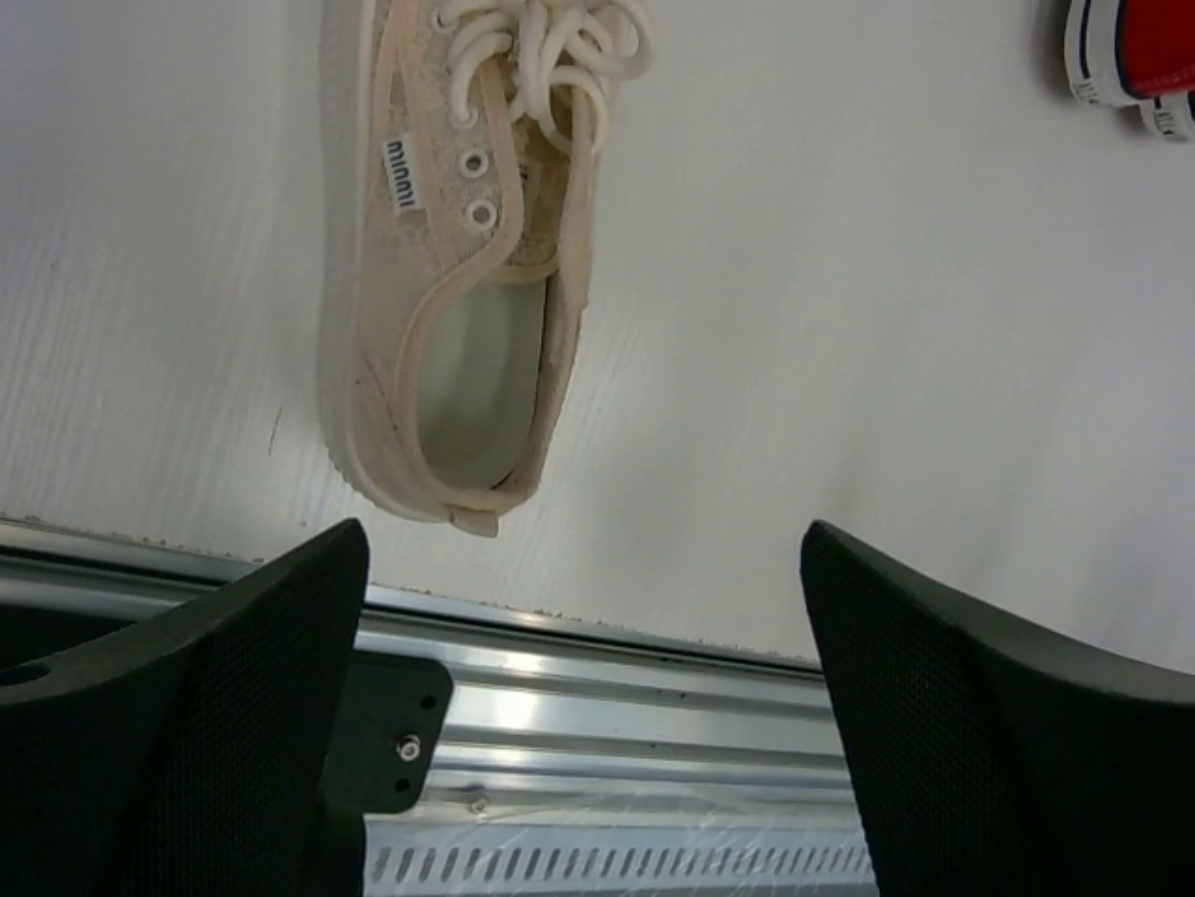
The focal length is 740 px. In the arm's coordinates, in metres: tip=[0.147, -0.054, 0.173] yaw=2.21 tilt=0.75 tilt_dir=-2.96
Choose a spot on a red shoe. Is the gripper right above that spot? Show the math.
Red shoe: at (1130, 47)
Where the gripper would land: (467, 446)
Error right in the picture ~ 0.324 m
Error up in the picture ~ 0.163 m
Picture right, in the arm's axes = (cos(yaw), sin(yaw)) = (cos(2.21), sin(2.21)) = (-0.597, 0.803)
Picture up, in the arm's axes = (-sin(yaw), cos(yaw)) = (-0.803, -0.597)
Move = error right * picture right + error up * picture up = 0.324 * (-0.597, 0.803) + 0.163 * (-0.803, -0.597) = (-0.324, 0.163) m
Goal = tip + move = (0.147, -0.054) + (-0.324, 0.163) = (-0.177, 0.109) m
Length of the move = sqrt((-0.324)**2 + 0.163**2) = 0.363 m
Lined up (within 0.02 m)? 0.363 >= 0.02, so no
